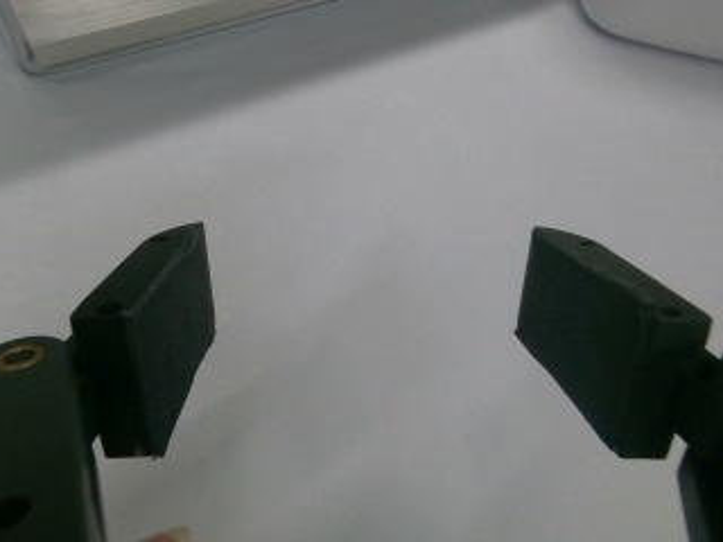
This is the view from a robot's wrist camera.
depth from camera for the point at x=376, y=118
Round it.
21cm

How far off is the point at x=412, y=346 from whoever took this picture? Round it.
16cm

From the camera, how far is the point at x=265, y=235? Round it.
17cm

Which lies at a shorter distance from the camera: the point at x=439, y=204 or the point at x=337, y=425?
The point at x=337, y=425

Where along the depth axis is the point at x=687, y=220, counting from the camera? Round it.
22cm

Given 11cm, is the point at x=475, y=452 nearer the camera than that? (Y/N)
N

Give me the direct distance from the point at x=687, y=220 to the point at x=376, y=118. Round it.
14cm

